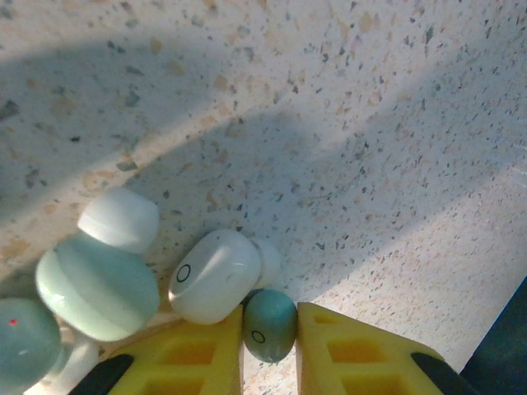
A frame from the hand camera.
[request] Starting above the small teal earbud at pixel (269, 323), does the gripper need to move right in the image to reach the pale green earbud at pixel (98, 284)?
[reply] No
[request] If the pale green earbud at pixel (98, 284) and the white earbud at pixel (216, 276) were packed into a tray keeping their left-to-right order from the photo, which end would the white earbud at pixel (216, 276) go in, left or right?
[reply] Right
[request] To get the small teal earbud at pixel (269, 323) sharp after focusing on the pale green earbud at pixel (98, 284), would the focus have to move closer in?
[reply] No
